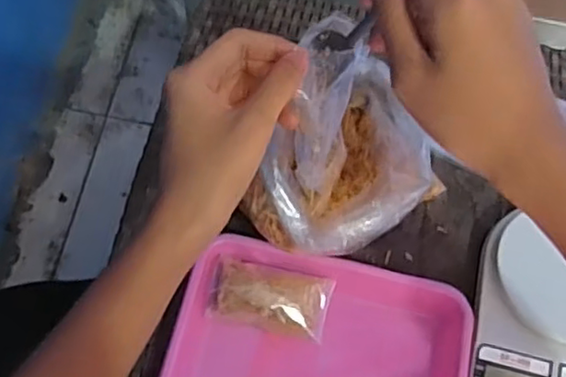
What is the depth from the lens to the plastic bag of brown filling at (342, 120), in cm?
45.3
